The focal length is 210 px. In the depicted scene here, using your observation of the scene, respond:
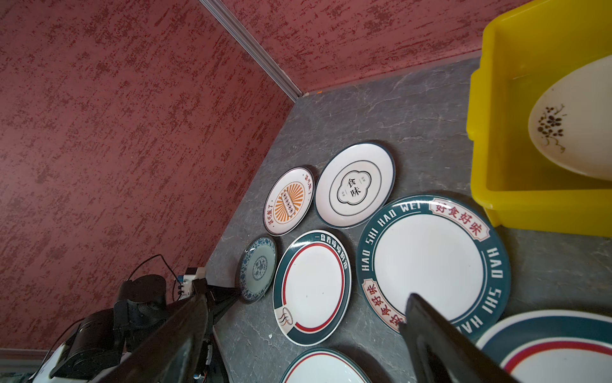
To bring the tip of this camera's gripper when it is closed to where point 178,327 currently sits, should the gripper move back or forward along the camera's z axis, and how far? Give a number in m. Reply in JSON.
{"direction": "back", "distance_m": 0.017}

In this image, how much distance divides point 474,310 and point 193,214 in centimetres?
74.3

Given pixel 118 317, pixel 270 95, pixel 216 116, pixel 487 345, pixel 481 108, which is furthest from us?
pixel 270 95

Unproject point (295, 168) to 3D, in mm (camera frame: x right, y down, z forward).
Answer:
(-17, -46, 584)

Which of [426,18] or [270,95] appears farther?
[270,95]

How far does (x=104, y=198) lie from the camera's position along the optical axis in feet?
1.927

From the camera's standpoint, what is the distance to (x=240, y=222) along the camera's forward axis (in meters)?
0.694

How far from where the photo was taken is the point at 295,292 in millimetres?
414

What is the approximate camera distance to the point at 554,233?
224 mm

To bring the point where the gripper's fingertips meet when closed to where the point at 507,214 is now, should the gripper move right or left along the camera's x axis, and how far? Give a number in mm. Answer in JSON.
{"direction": "right", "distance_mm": 205}

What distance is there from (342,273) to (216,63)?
0.695 metres

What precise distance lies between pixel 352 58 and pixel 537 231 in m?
0.517

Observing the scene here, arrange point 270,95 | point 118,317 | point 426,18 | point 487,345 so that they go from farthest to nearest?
point 270,95
point 426,18
point 118,317
point 487,345

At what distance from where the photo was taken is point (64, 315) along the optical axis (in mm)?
580

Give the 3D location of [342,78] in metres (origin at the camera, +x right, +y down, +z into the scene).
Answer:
(0.125, -0.312, 0.666)

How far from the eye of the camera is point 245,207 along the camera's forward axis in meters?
0.713

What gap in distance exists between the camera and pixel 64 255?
1.837 ft

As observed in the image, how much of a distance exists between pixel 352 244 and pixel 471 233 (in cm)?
17.3

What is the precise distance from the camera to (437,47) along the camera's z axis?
0.439 metres

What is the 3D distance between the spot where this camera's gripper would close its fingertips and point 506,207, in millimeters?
204

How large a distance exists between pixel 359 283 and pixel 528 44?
1.193 feet

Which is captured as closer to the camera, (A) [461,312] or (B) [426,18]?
(A) [461,312]

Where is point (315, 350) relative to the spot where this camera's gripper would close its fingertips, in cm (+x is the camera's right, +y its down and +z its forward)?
(2.1, 17.8, 22.4)

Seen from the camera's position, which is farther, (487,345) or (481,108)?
(481,108)

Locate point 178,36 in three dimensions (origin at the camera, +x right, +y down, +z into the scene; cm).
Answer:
(-35.8, -40.6, 62.3)

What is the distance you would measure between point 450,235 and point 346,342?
20.7 cm

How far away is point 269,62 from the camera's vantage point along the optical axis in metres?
0.767
